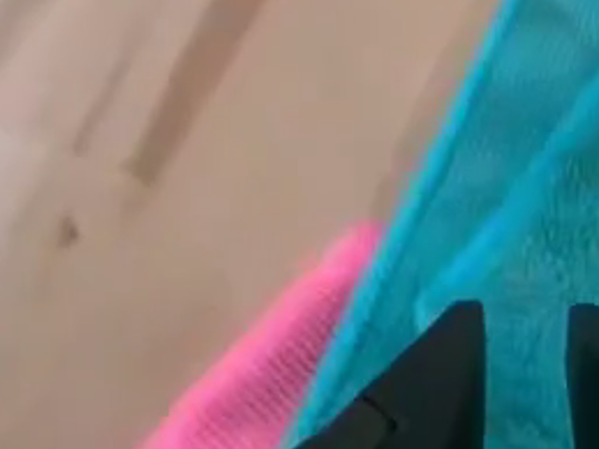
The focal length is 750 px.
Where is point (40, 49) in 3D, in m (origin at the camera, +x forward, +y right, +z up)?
(0.178, -0.055, 0.038)

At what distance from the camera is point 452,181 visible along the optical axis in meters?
0.16

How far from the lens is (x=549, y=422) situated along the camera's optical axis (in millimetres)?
140

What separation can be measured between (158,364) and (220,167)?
0.04 m

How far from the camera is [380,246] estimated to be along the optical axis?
0.15m

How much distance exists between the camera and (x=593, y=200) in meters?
0.16

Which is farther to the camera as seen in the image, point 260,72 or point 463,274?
point 260,72

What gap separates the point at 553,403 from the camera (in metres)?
0.14

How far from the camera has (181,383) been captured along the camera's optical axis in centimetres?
15.3

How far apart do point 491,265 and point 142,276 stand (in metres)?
0.07

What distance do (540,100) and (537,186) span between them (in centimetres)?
2.2

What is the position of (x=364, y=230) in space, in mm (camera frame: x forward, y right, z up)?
(159, 14, -1)

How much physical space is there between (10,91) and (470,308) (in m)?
0.12

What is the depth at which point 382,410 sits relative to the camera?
0.07 meters

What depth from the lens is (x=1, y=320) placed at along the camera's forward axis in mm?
159

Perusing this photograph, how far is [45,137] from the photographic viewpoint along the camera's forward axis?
0.17m

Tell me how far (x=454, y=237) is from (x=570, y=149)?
1.37 inches

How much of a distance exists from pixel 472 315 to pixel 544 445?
0.184ft

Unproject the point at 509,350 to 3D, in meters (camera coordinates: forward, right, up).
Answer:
(0.147, 0.042, -0.026)

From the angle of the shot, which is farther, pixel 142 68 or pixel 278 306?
pixel 142 68
